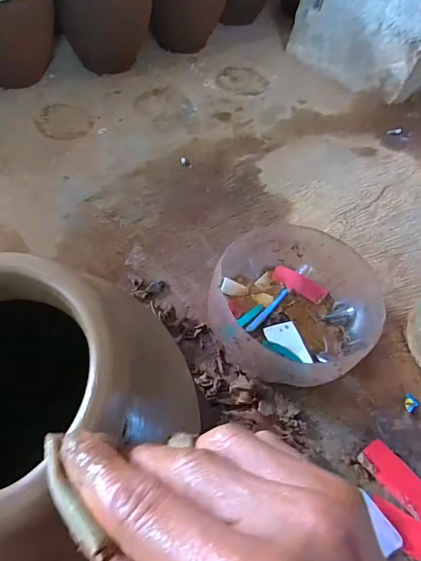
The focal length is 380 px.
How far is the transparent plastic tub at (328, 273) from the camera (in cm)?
60.2
